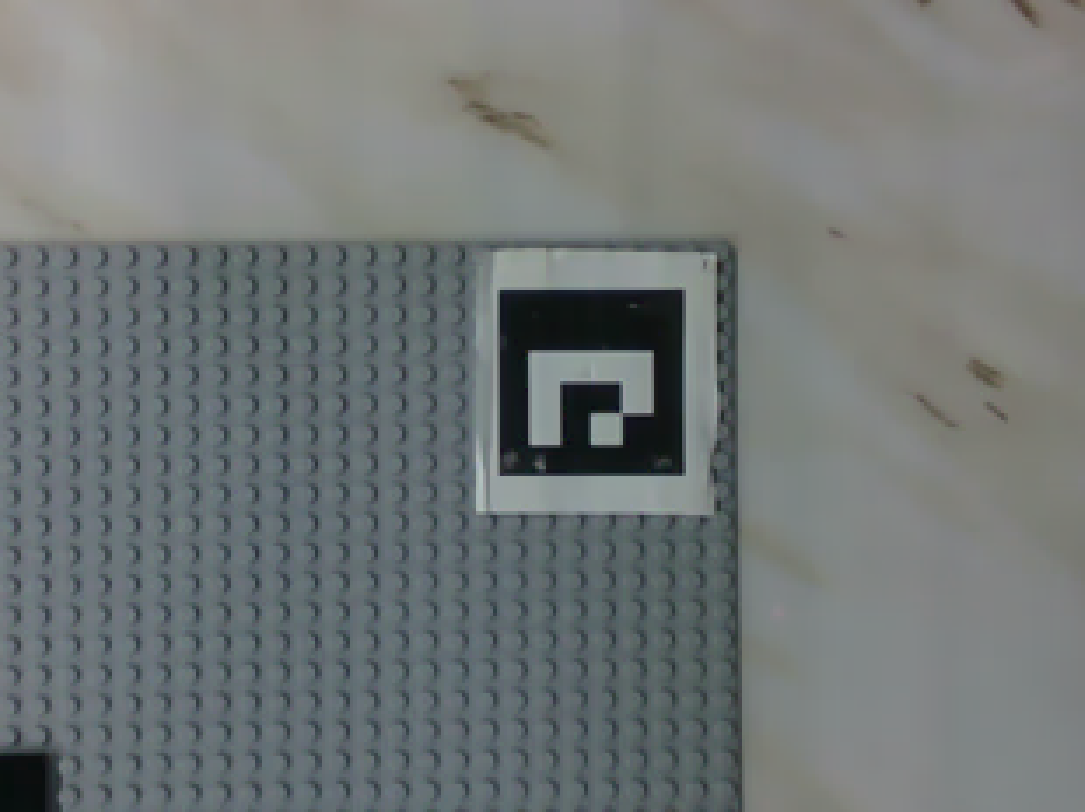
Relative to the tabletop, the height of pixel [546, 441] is 0.0 centimetres.
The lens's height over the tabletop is 42.4 centimetres.
